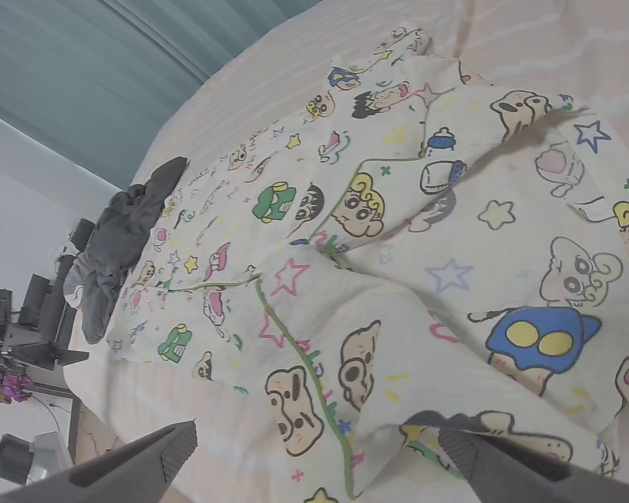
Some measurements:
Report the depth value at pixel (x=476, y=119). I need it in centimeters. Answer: 15.3 cm
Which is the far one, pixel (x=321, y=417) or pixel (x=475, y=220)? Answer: pixel (x=475, y=220)
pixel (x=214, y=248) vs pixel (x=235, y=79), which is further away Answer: pixel (x=235, y=79)
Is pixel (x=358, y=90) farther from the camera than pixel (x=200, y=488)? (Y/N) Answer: Y
